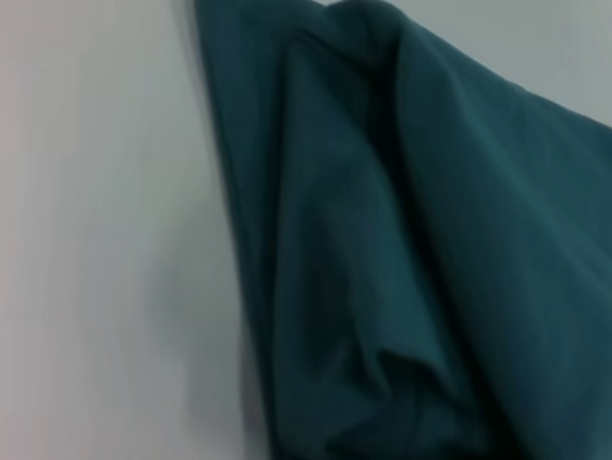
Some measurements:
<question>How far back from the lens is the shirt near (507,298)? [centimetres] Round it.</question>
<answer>Roughly 23 centimetres.</answer>
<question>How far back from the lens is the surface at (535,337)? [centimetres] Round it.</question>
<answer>Roughly 22 centimetres.</answer>
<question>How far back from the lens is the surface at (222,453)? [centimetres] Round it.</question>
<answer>Roughly 20 centimetres.</answer>
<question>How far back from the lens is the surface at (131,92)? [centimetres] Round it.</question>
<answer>Roughly 24 centimetres.</answer>
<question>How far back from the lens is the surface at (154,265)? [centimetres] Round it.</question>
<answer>Roughly 21 centimetres.</answer>
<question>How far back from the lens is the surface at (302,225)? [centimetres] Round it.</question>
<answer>Roughly 24 centimetres.</answer>
